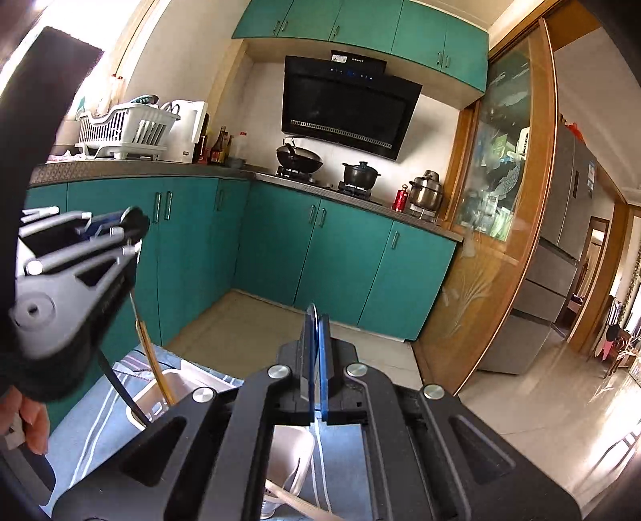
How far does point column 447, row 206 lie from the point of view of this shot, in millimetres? Approximately 1598 mm.
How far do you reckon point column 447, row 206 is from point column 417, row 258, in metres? I'd say 0.599 m.
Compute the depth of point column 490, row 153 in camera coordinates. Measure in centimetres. 107.9 cm or so.
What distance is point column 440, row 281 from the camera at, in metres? Roughly 1.352 m from the viewpoint.
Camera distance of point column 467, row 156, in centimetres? About 138.7 cm.
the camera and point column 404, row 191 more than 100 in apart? no
